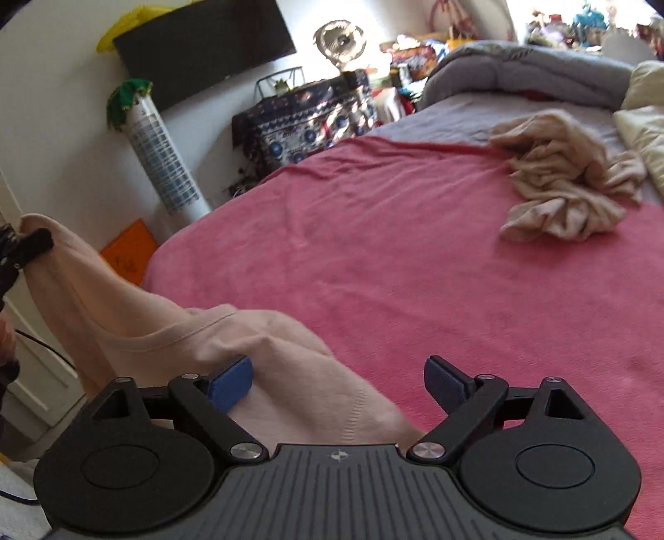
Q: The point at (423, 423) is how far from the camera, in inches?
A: 7.3 inches
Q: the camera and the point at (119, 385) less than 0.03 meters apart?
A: no
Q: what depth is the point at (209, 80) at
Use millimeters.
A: 1211 millimeters
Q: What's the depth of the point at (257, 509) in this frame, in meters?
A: 0.038 meters
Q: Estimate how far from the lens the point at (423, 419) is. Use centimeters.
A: 18.7 centimeters
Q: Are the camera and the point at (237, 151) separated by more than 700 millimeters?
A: yes
